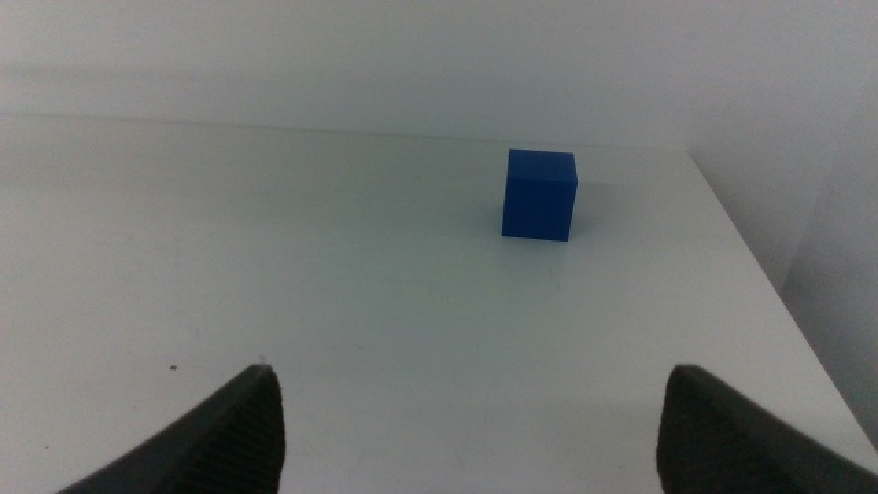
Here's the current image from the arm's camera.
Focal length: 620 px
> Give me the fingertip distance to the blue cube near (538, 195).
0.342m
